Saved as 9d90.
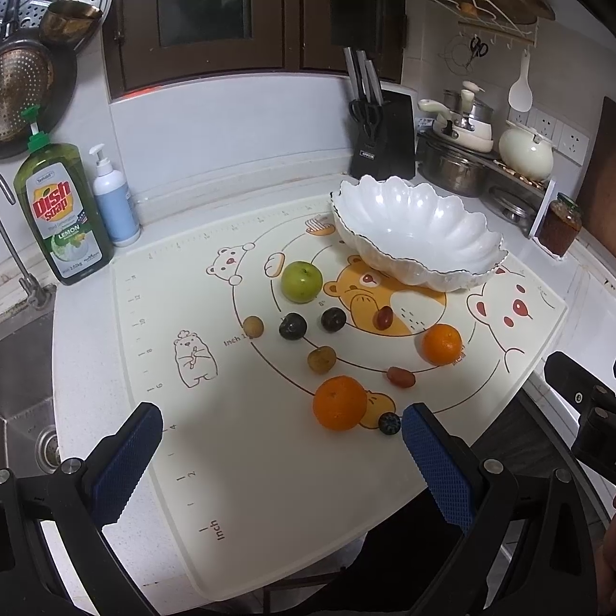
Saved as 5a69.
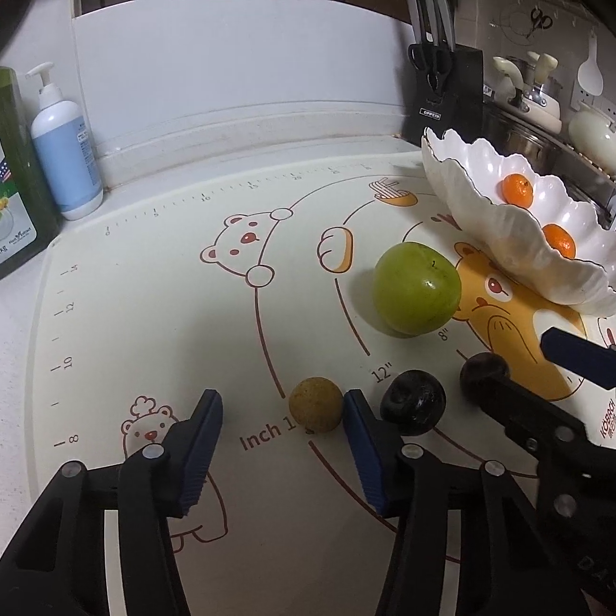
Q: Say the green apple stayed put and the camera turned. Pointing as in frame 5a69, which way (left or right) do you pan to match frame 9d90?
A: right
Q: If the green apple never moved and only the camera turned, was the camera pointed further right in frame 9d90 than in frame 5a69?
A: yes
